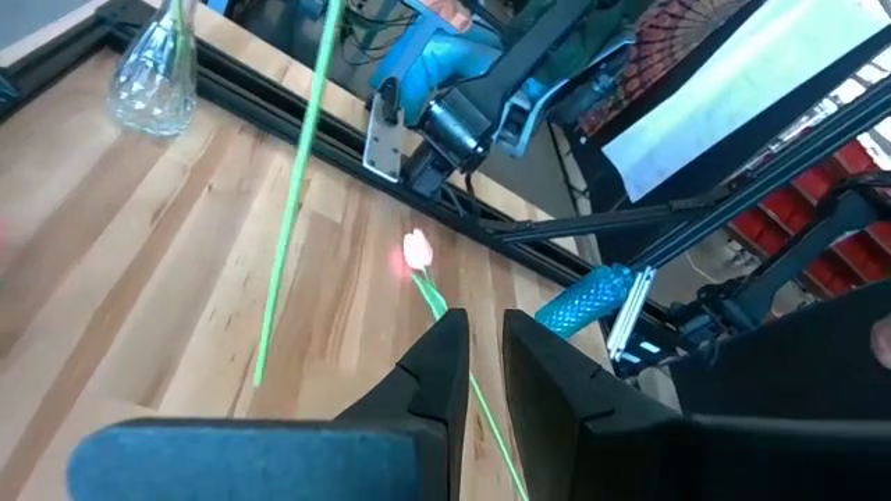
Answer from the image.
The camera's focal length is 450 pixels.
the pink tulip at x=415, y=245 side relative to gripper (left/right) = left
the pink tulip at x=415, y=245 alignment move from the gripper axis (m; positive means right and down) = (-0.050, 0.114)
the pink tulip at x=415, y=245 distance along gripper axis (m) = 0.400
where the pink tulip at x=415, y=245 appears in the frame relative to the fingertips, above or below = above
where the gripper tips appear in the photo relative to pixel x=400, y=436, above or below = above
